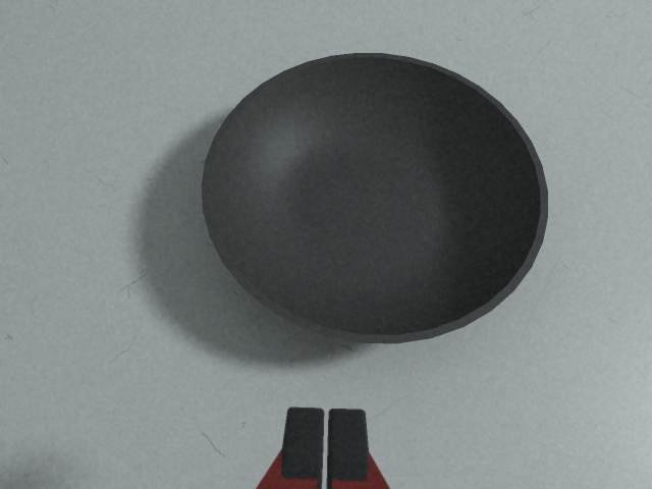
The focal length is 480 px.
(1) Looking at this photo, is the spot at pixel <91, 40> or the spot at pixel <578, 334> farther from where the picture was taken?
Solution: spot at pixel <91, 40>
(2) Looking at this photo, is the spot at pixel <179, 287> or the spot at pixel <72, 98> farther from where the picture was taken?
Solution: spot at pixel <72, 98>
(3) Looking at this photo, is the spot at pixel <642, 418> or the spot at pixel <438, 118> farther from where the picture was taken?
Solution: spot at pixel <438, 118>
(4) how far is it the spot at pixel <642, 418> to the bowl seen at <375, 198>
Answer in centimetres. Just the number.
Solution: 13.5
